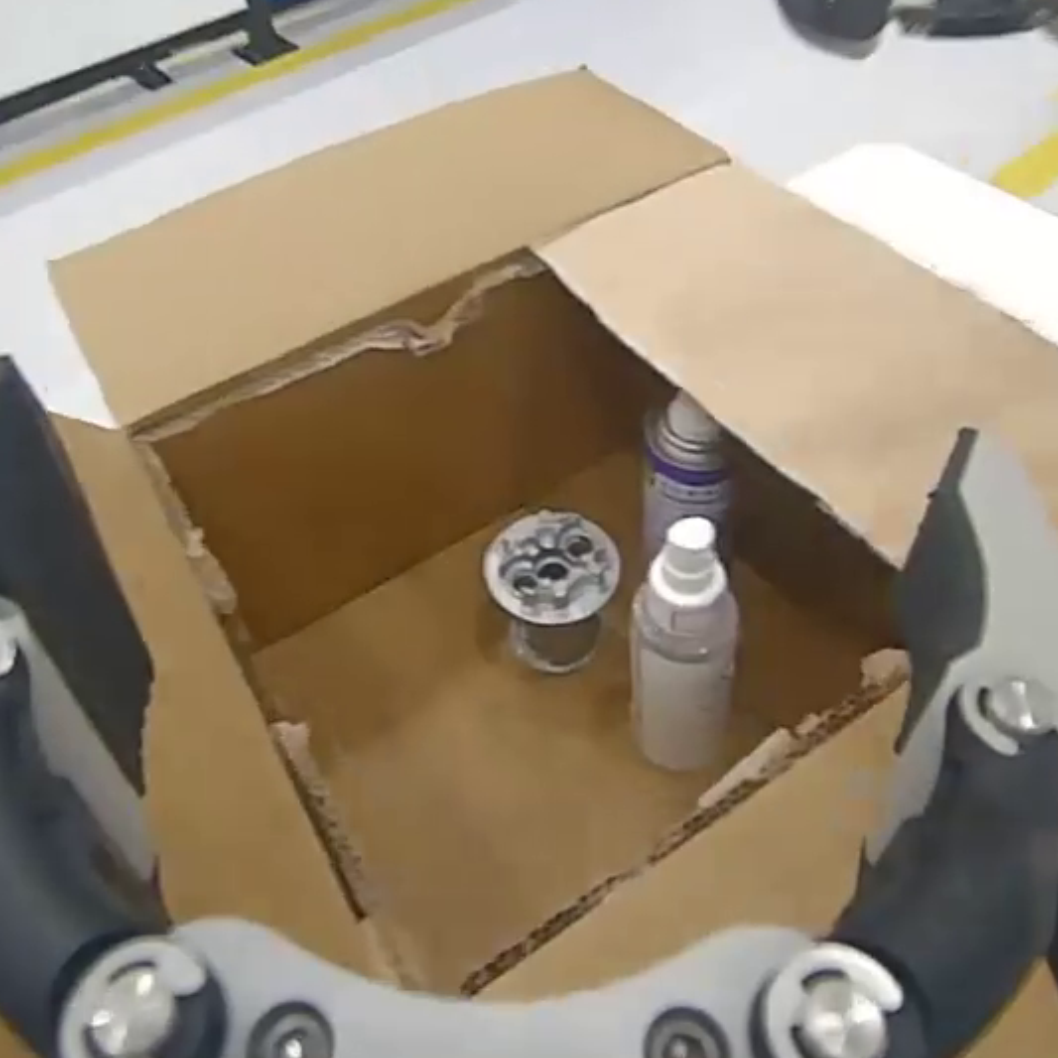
Of the spray bottle at (685, 644) and the metal cap at (548, 580), which lies nearer to the camera?
(1) the spray bottle (2) the metal cap
(1) the spray bottle
From the camera, how far is the can at (685, 455)?
(1) 135.1 centimeters (2) 39.2 centimeters (3) 72.8 centimeters (4) 250.7 centimeters
(2) 39.2 centimeters
How wide must the gripper open to fit around the metal cap at (548, 580)?
(1) 5.8 centimeters (2) 12.0 centimeters (3) 4.0 centimeters (4) 8.3 centimeters
(1) 5.8 centimeters
